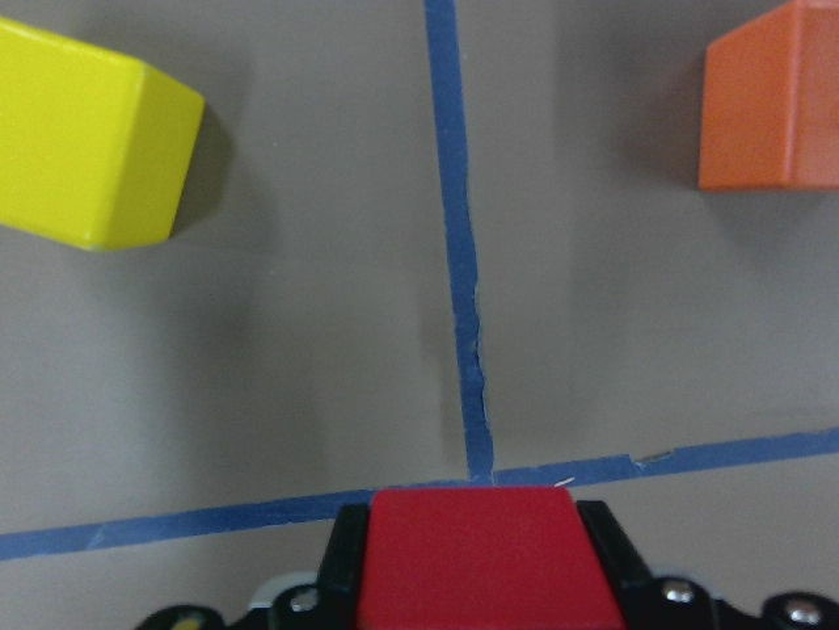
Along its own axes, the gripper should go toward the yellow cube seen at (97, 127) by 3.6 in left and 4.1 in up.
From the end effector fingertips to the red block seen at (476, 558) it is 1.7 in.
